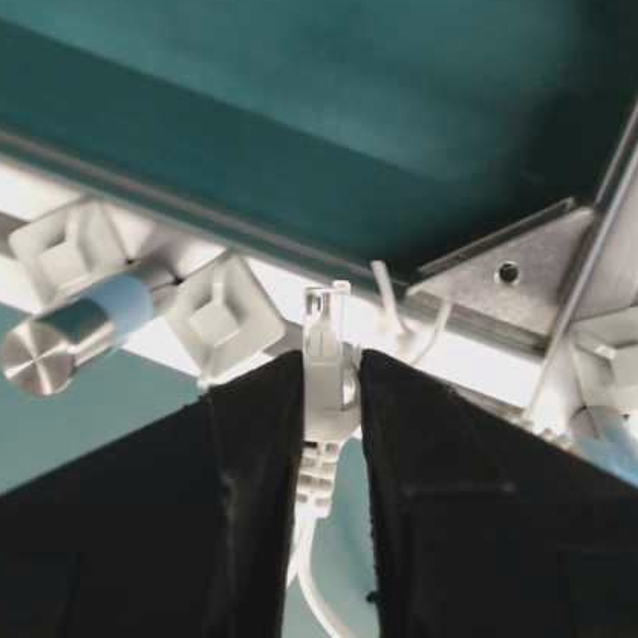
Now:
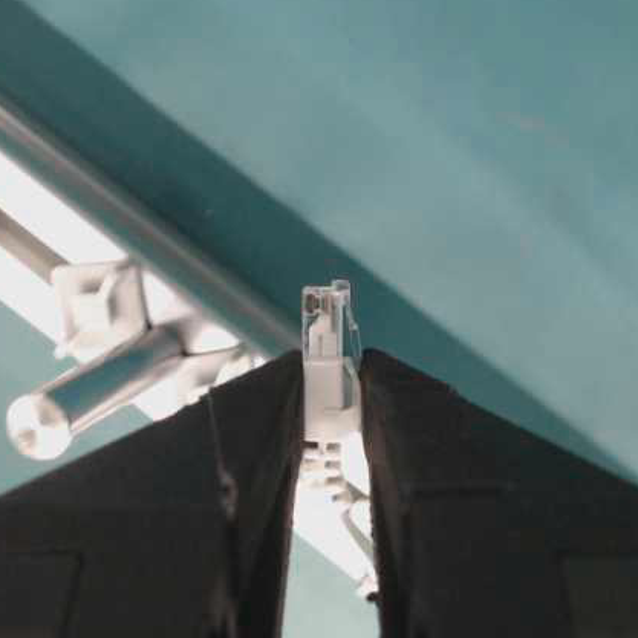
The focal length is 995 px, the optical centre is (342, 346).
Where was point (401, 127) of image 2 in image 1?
out of view
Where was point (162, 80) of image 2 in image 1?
out of view
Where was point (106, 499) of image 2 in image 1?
on the gripper
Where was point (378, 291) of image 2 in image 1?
[11, 40]
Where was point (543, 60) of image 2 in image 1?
out of view
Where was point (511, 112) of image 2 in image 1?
out of view
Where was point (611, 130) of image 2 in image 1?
out of view
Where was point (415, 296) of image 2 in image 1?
[48, 31]
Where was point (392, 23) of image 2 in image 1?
out of view
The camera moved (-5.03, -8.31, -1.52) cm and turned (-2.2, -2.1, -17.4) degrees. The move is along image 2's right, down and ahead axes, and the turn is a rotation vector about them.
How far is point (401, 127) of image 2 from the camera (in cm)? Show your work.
Match in image 1: out of view, so can't triangulate
Depth by eye ~ 23.1 cm
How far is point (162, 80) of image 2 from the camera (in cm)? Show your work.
Match in image 1: out of view, so can't triangulate
Depth by eye ~ 24.2 cm
